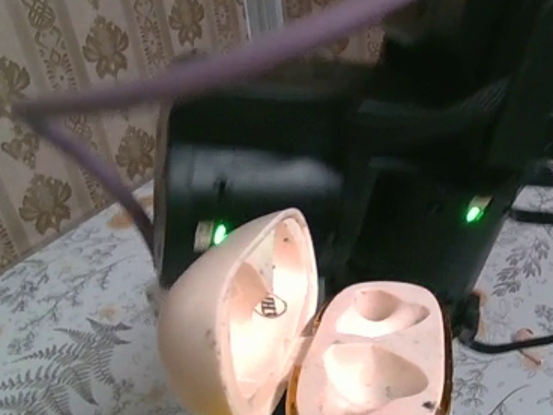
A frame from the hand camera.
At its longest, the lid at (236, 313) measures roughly 3 cm.
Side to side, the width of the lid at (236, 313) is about 2 cm.
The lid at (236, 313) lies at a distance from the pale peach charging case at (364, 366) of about 2 cm.
